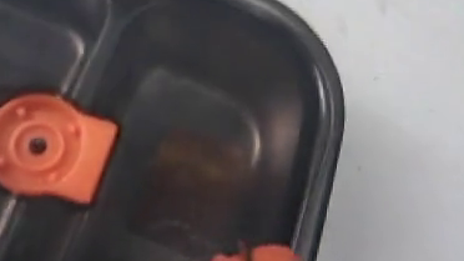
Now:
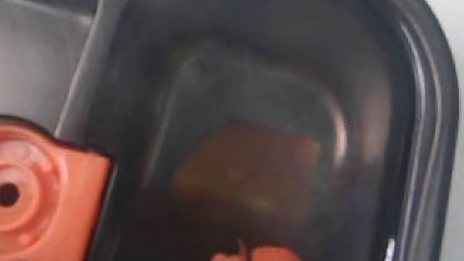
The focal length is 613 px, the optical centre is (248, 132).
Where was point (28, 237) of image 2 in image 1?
[54, 176]
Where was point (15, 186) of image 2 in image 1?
[44, 141]
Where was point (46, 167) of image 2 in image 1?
[70, 129]
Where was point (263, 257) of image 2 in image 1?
on the gripper
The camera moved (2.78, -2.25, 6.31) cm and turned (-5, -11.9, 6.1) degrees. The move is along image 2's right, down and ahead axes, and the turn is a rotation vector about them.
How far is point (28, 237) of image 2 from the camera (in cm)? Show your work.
Match in image 1: (54, 176)
Lens distortion: small
With the camera's turn undone = (54, 176) rotated by (5, 11.9, -6.1) degrees = (190, 134)
Shift in x = 190 − 28 = 162 px
Pixels from centre = 190 − 248 = -58 px
Depth = (focal length × move right − pixels from centre × move ahead) / shift = (613 × 2.78 − (-58) × 6.31) / 162 = (1704.14 − (-365.98)) / 162 = 2070.12 / 162 = 12.8 cm
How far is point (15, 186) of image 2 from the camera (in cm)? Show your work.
Match in image 1: (44, 141)
Lens distortion: small
With the camera's turn undone = (44, 141) rotated by (5, 11.9, -6.1) degrees = (177, 102)
Shift in x = 177 − 15 = 162 px
Pixels from centre = 177 − 248 = -71 px
Depth = (focal length × move right − pixels from centre × move ahead) / shift = (613 × 2.78 − (-71) × 6.31) / 162 = (1704.14 − (-448.01)) / 162 = 2152.15 / 162 = 13.3 cm
